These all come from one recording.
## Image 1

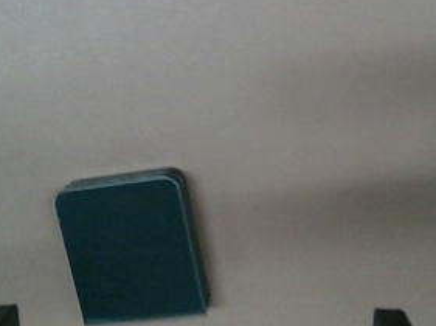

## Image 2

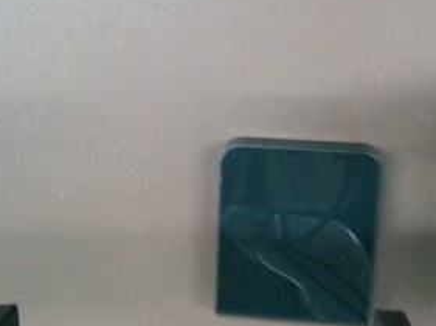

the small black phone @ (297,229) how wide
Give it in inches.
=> That'd be about 2.8 in.
